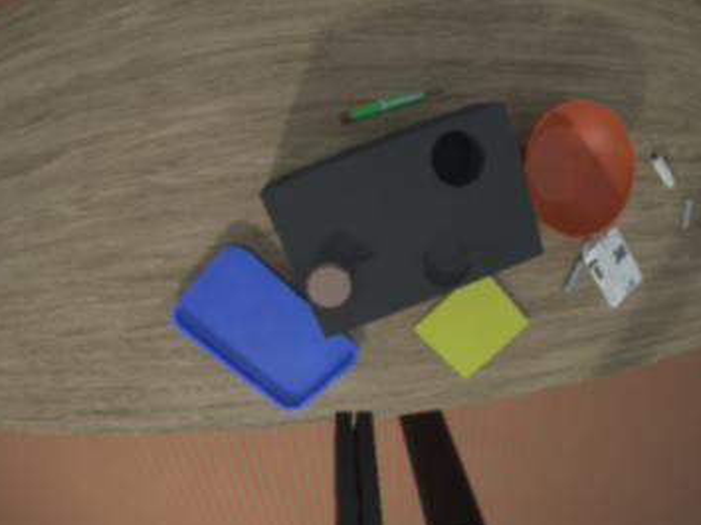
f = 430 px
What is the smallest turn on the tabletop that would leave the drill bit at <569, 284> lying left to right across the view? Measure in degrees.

69

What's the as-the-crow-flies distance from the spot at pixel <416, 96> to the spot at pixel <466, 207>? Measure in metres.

0.106

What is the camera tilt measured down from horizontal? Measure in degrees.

71

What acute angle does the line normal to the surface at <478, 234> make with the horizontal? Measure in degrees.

89

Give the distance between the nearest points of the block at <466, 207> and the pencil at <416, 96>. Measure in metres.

0.016

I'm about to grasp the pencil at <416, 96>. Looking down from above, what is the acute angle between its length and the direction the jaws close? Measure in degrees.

19

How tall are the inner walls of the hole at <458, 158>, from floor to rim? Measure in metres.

0.040

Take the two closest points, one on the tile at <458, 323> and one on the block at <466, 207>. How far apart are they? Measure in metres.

0.018

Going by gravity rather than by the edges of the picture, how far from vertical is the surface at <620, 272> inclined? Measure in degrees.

90

